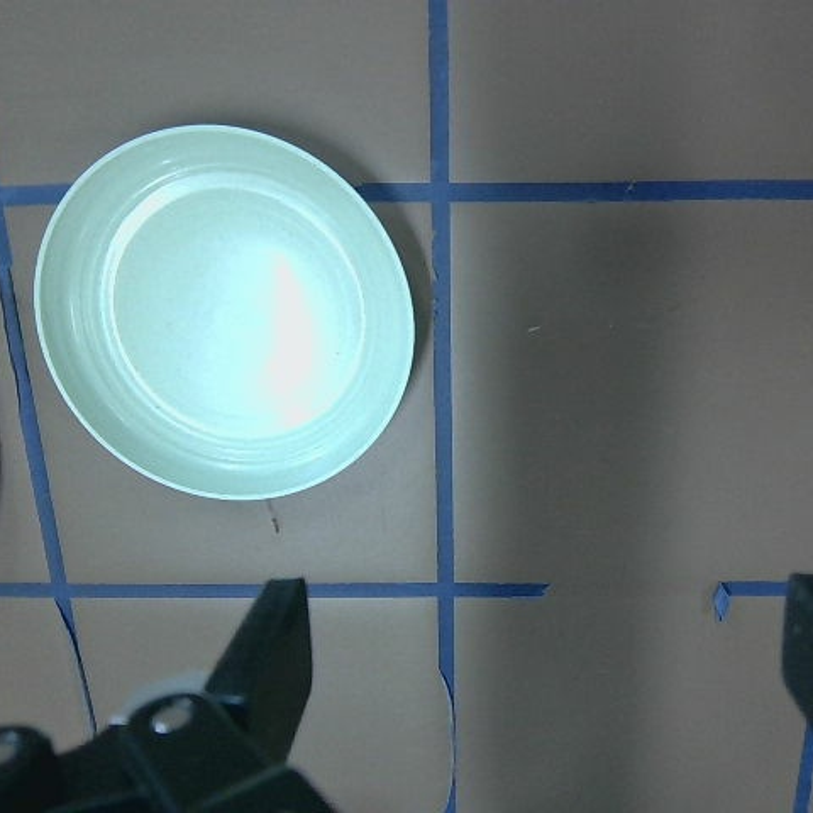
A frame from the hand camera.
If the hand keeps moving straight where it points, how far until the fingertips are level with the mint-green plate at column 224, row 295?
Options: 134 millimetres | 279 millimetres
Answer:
279 millimetres
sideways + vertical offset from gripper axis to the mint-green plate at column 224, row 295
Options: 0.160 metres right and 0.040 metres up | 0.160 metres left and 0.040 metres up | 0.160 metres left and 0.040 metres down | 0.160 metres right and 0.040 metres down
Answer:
0.160 metres left and 0.040 metres up
